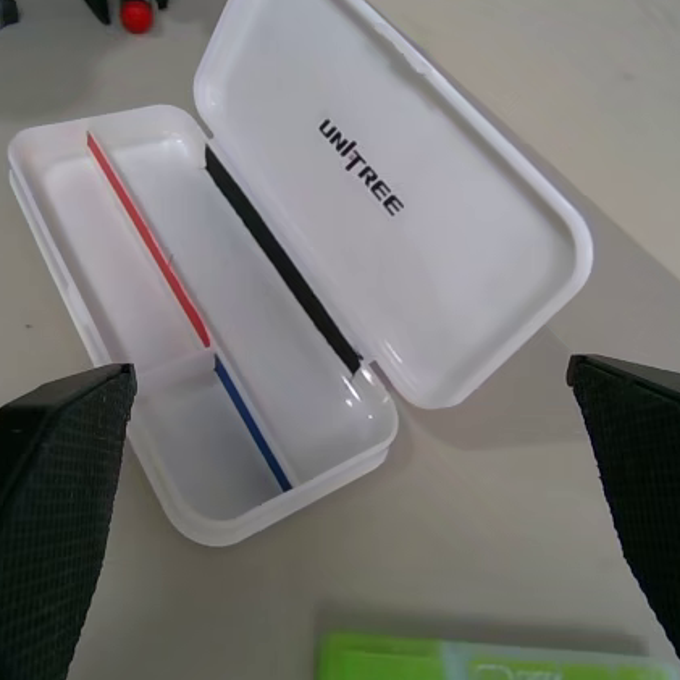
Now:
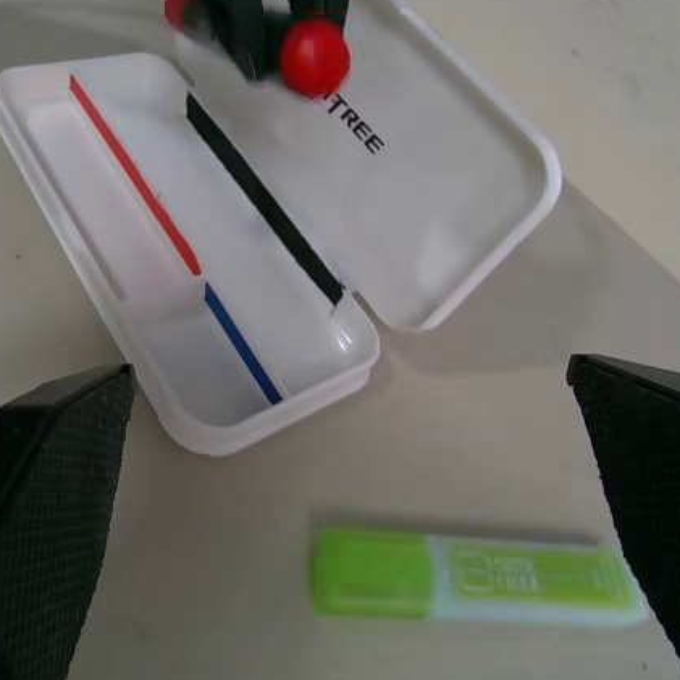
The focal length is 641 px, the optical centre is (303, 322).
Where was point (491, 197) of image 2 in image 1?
[518, 269]
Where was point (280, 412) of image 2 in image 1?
[289, 498]
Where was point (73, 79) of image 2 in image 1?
[90, 136]
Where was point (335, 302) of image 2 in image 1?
[353, 372]
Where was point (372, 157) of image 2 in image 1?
[391, 219]
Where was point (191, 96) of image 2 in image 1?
[209, 148]
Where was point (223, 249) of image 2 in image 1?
[237, 313]
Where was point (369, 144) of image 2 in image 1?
[388, 205]
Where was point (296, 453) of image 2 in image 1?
[306, 539]
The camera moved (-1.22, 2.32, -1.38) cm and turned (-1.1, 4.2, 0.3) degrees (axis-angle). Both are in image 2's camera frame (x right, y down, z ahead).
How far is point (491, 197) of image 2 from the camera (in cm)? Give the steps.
In image 1: (518, 269)
Lens distortion: small
With the camera's turn undone = (518, 269) rotated by (1.1, -4.2, -0.3) degrees = (467, 257)
Shift in y = 257 - 197 = 60 px
Pixels from centre = 257 - 322 = -65 px
Depth = (focal length * move down - pixels from centre * move ahead) / shift = (641 * 2.32 - (-65) * (-1.38)) / 60 = (1487.12 - 89.7) / 60 = 1397.42 / 60 = 23.3 cm
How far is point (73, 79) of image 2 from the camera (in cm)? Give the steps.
In image 1: (90, 136)
Lens distortion: small
With the camera's turn undone = (90, 136) rotated by (1.1, -4.2, -0.3) degrees = (34, 118)
Shift in x = 34 - 73 = -39 px
Pixels from centre = 34 - 303 = -269 px
Depth = (focal length * move right - pixels from centre * move ahead) / shift = (641 * (-1.22) - (-269) * (-1.38)) / (-39) = (-782.02 - 371.22) / (-39) = -1153.24 / (-39) = 29.6 cm
